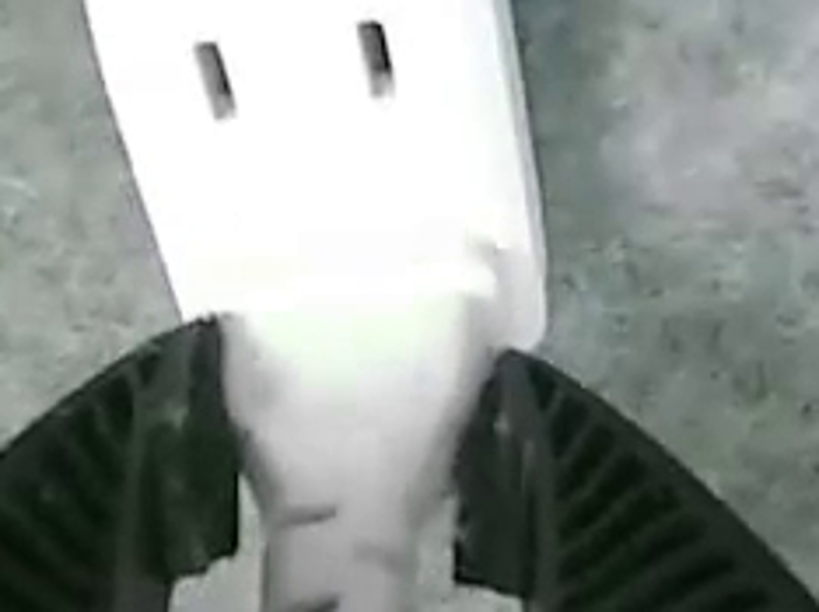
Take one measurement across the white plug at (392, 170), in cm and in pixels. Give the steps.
True size ≈ 2.8 cm
Opposite edges: (155, 230), (525, 138)
Size in pixels = √((525 - 155)² + (230 - 138)²) = 381 px
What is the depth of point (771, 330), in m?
0.143
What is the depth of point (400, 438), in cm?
11.5
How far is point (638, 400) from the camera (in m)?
0.148
